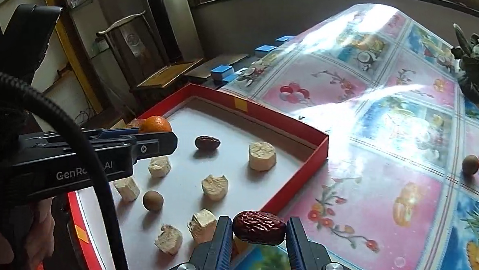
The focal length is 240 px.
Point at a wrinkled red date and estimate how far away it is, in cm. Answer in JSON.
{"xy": [256, 227], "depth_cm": 11.8}
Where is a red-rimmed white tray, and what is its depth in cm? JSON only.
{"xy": [196, 111], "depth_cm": 35.8}
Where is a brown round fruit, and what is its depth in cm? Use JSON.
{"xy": [152, 199], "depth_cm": 22.1}
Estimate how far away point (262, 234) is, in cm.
11.7
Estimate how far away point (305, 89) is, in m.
0.35
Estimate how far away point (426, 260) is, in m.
0.15
